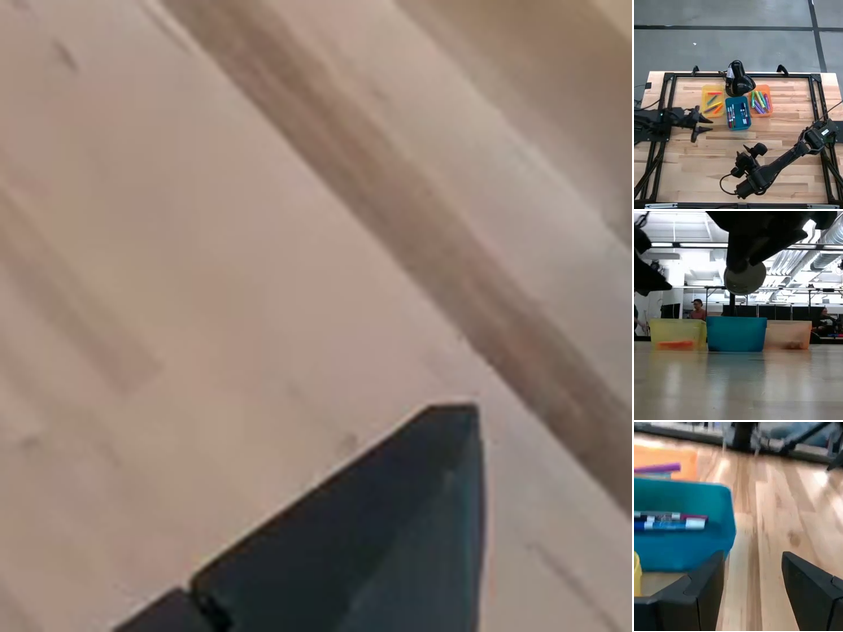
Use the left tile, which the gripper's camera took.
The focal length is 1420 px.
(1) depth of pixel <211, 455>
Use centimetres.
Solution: 23.8 cm
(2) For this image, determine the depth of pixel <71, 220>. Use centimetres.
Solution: 25.6 cm
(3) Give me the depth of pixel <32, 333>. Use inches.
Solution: 9.6 in
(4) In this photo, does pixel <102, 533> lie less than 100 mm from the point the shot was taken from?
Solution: no
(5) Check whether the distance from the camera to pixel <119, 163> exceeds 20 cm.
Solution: yes
